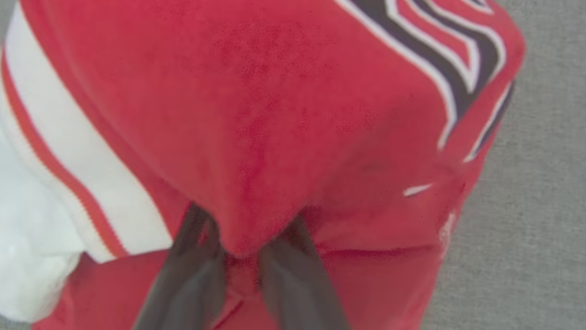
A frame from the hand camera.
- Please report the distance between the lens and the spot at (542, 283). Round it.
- 18 cm
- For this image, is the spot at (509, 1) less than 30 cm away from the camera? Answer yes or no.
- yes
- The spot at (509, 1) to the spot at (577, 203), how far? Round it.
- 9 cm
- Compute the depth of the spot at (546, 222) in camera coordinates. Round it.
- 18 cm
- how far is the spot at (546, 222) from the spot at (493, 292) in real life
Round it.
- 4 cm
